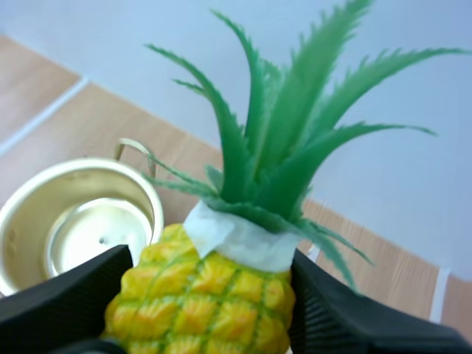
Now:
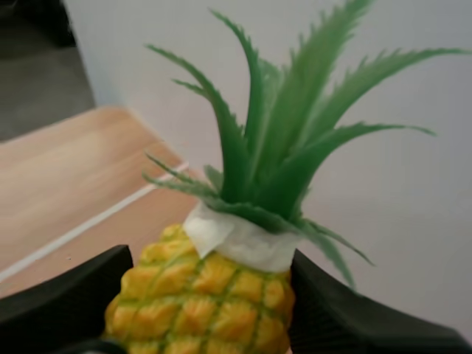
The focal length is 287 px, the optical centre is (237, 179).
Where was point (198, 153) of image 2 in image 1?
[91, 61]
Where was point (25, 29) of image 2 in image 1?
out of view
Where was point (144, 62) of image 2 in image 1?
out of view
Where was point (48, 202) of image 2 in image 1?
out of view
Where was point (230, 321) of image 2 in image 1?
moved
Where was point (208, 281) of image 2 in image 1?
moved
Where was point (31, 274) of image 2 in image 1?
out of view
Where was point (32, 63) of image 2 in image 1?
out of view
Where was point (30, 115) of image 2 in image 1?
out of view
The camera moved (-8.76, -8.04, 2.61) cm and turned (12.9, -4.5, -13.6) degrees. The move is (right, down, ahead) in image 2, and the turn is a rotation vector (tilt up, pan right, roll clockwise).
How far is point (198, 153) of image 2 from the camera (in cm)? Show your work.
Same point in image 1: (91, 61)
Lens distortion: small
With the camera's turn undone = (91, 61) rotated by (-12.9, 4.5, 13.6) degrees = (148, 108)
Parallax in x = 148 − 198 = -50 px
Pixels from centre = 148 − 237 = -89 px
Depth = (focal length × move right − pixels from centre × move ahead) / parallax = (287 × (-8.76) − (-89) × 2.61) / (-50) = (-2514.12 − (-232.29)) / (-50) = -2281.83 / (-50) = 45.6 cm
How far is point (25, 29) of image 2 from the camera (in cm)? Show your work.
Same point in image 1: out of view, so can't triangulate
Depth by eye ≈ 187.3 cm
